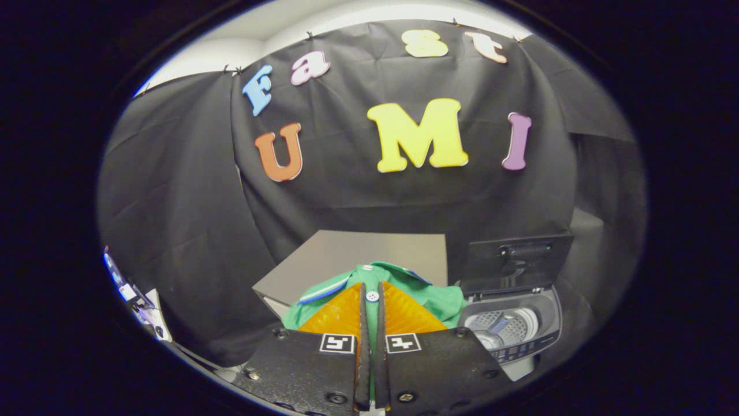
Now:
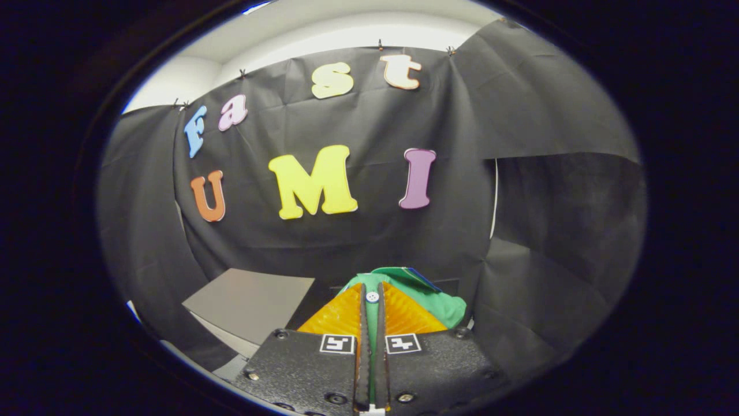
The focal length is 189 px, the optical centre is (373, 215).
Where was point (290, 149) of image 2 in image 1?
[391, 99]
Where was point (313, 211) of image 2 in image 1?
[419, 164]
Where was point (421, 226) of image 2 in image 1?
[516, 189]
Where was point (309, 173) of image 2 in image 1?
[418, 123]
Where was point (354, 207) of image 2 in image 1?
[465, 161]
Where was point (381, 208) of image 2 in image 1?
[484, 167]
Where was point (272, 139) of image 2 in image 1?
[367, 89]
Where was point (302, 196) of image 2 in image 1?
[407, 147]
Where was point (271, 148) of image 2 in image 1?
[367, 97]
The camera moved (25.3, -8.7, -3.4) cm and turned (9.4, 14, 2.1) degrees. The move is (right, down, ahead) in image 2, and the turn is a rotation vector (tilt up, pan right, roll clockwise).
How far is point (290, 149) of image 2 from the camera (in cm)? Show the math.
Match in image 1: (391, 99)
Lens distortion: too large to triangulate
Depth by eye ≈ 70.8 cm
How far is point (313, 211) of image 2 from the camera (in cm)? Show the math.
Match in image 1: (419, 164)
Lens distortion: too large to triangulate
Depth by eye ≈ 79.0 cm
